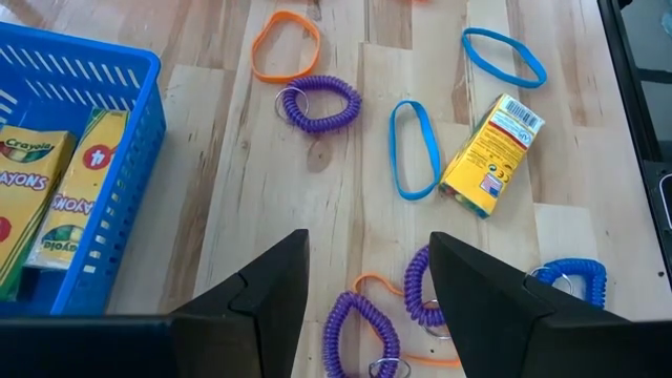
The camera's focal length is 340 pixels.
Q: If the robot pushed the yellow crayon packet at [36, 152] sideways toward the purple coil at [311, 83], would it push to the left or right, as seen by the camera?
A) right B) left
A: A
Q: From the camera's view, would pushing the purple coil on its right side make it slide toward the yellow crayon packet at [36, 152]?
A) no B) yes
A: B
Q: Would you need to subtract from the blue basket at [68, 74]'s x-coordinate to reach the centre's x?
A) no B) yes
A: A
